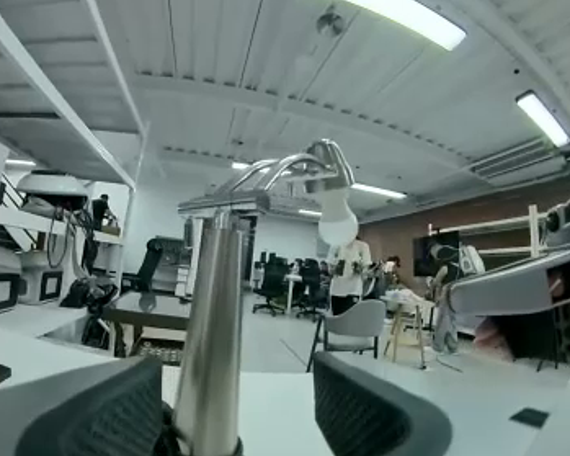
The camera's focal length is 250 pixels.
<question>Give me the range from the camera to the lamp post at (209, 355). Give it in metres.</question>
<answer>The camera is 0.100 m from the lamp post at (209, 355).</answer>
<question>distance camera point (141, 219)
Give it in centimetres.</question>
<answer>Looks like 436.4 cm.</answer>
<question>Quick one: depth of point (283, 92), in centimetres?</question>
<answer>About 236.9 cm from the camera.</answer>
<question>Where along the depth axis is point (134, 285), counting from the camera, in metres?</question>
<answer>Roughly 2.367 m.</answer>
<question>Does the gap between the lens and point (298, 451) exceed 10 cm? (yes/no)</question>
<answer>Yes</answer>
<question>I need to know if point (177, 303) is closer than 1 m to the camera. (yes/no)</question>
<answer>No</answer>
